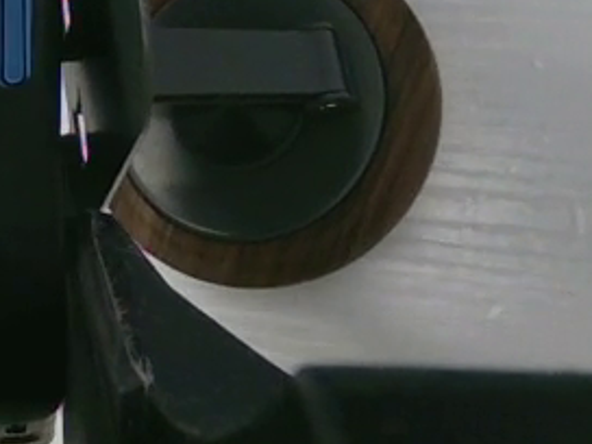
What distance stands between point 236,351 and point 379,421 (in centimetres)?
5.9

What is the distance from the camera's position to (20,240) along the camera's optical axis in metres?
0.122

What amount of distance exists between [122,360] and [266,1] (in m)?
0.177

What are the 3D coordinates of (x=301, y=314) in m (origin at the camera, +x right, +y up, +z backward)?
(0.000, -0.023, -0.250)

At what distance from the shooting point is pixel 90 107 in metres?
0.146

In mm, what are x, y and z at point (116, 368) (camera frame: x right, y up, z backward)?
(-16, -13, -84)

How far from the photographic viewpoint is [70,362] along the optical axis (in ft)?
0.382

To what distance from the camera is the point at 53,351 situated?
12.2 centimetres

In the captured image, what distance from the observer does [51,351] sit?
122mm

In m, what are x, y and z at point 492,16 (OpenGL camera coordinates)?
(0.046, 0.051, -0.247)

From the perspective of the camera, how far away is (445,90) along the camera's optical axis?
0.248 m

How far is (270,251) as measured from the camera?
9.81 inches

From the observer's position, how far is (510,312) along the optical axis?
240 millimetres

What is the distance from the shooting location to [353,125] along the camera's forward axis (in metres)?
0.243

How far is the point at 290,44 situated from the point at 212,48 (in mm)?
22
